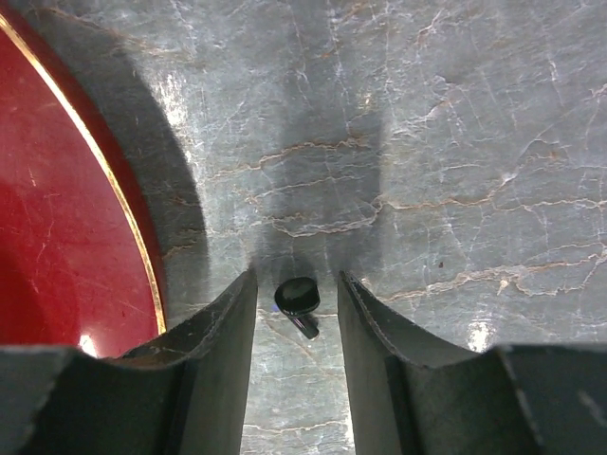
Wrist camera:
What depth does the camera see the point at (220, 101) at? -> roughly 12.5 centimeters
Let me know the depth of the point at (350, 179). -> roughly 13.5 centimeters
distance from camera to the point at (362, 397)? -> roughly 9.1 centimeters
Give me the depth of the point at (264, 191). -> roughly 13.7 centimeters
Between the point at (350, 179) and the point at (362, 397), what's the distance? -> roughly 7.4 centimeters
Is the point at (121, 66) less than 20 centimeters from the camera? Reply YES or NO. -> YES
